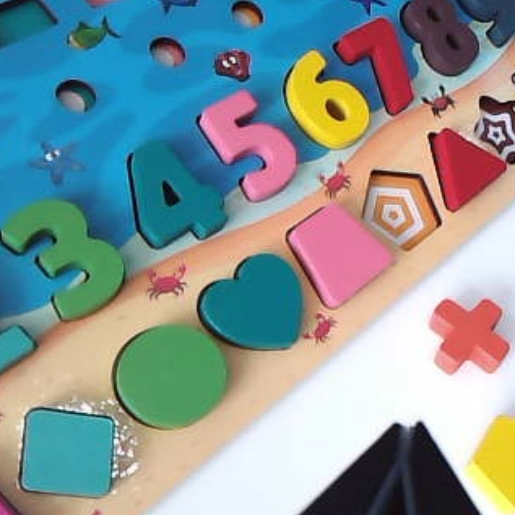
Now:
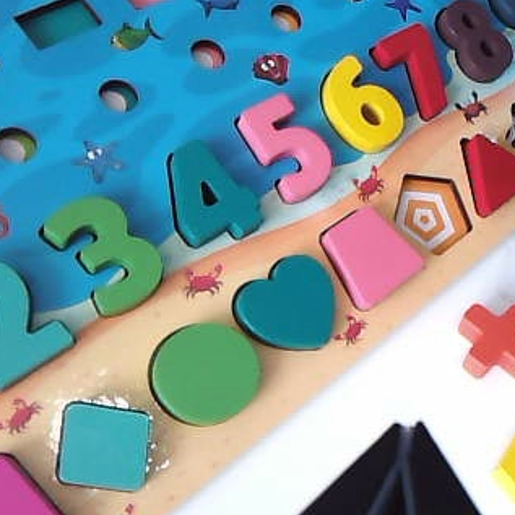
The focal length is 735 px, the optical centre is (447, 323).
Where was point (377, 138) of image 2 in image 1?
[343, 134]
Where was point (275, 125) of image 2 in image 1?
[237, 123]
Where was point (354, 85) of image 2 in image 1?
[318, 80]
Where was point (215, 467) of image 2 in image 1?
[183, 470]
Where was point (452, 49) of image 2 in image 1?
[417, 42]
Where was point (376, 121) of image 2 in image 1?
[341, 116]
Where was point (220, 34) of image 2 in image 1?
[179, 32]
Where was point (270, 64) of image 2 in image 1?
[232, 60]
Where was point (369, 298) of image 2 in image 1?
[338, 296]
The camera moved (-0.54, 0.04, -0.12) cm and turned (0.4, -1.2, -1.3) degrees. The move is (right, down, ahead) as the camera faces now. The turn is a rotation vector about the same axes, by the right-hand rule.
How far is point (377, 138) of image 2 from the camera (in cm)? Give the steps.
In image 1: (343, 134)
Lens distortion: small
Corrected for the turn = (343, 134) rotated by (-0.4, 1.2, 1.3) degrees = (363, 138)
Disparity in x = 363 - 377 = -14 px
Pixels from centre = 363 - 447 = -84 px
Depth = (focal length * move right - pixels from centre * move ahead) / disparity = (735 * (-0.54) - (-84) * (-0.12)) / (-14) = (-396.9 - 10.08) / (-14) = -406.98 / (-14) = 29.1 cm
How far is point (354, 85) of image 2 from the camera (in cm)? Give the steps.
In image 1: (318, 80)
Lens distortion: small
Corrected for the turn = (318, 80) rotated by (-0.4, 1.2, 1.3) degrees = (340, 84)
Disparity in x = 340 - 354 = -14 px
Pixels from centre = 340 - 447 = -107 px
Depth = (focal length * move right - pixels from centre * move ahead) / disparity = (735 * (-0.54) - (-107) * (-0.12)) / (-14) = (-396.9 - 12.84) / (-14) = -409.74 / (-14) = 29.3 cm
